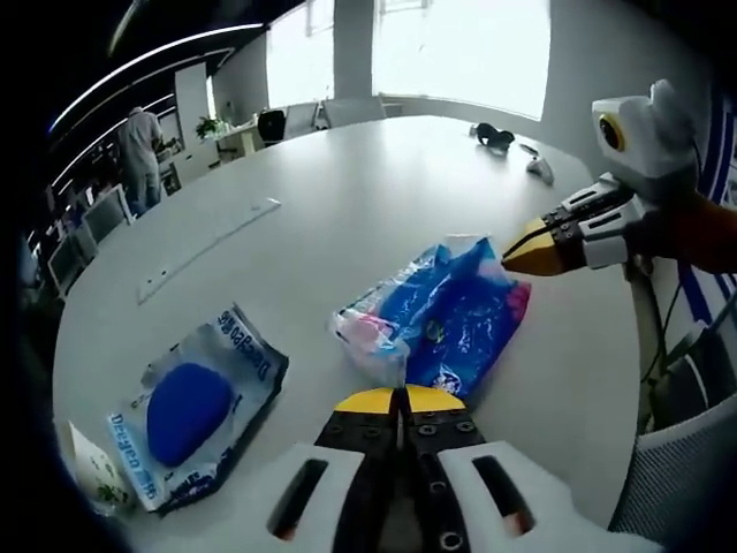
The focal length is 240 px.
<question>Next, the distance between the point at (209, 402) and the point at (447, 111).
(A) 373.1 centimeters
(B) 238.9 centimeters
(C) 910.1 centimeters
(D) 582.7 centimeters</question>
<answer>(B)</answer>
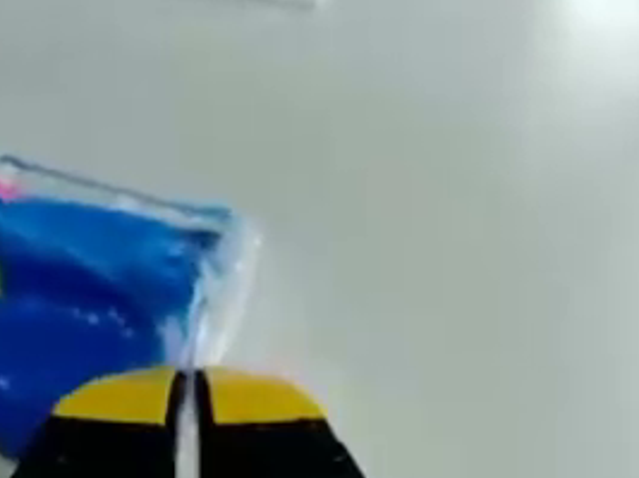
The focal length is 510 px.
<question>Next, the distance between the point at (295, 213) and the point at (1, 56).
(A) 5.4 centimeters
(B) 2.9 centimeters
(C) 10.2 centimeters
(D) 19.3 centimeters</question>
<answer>(D)</answer>
